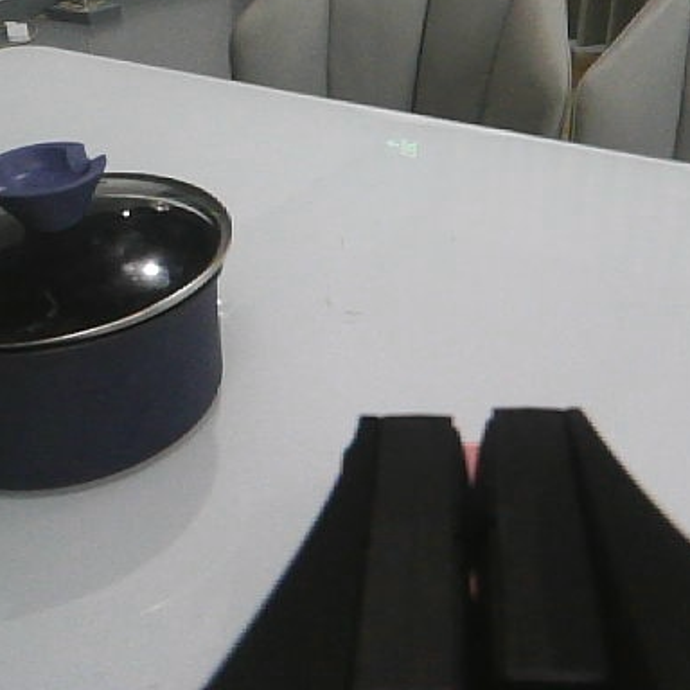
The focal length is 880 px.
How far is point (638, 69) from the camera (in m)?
1.093
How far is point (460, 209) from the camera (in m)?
0.758
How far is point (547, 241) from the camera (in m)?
0.709
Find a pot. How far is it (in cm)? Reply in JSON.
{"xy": [51, 335], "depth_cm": 40.2}
